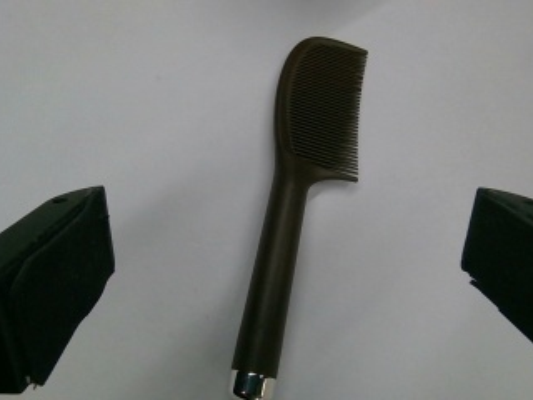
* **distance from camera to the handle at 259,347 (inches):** 5.7
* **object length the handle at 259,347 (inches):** 3.7
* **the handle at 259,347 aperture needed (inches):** 0.7
